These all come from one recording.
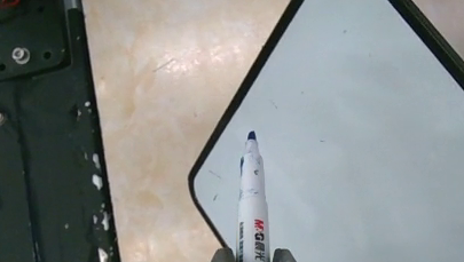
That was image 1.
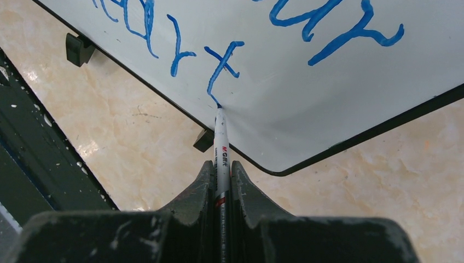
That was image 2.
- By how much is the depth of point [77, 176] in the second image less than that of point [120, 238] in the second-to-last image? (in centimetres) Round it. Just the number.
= 11
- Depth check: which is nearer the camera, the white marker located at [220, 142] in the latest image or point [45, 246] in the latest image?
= point [45, 246] in the latest image
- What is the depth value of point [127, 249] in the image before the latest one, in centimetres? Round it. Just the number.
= 38
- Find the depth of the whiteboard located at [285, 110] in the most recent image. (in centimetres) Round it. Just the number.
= 15
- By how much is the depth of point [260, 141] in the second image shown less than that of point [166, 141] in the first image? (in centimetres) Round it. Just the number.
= 20
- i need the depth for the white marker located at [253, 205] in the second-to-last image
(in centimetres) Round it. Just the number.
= 15
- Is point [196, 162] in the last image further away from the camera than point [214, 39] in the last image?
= yep
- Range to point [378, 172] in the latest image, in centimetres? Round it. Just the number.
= 25
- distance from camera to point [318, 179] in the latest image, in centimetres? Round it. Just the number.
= 25
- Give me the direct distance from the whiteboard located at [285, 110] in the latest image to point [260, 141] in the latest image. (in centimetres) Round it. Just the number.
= 5
